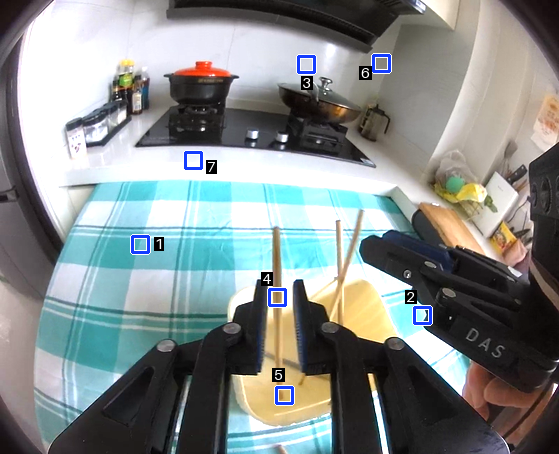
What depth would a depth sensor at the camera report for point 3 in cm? around 77.1 centimeters
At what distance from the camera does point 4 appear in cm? around 13.9 centimeters
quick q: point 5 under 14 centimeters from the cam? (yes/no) no
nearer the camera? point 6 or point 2 point 2
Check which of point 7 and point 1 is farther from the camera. point 7
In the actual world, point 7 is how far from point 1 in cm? around 23.2 centimeters
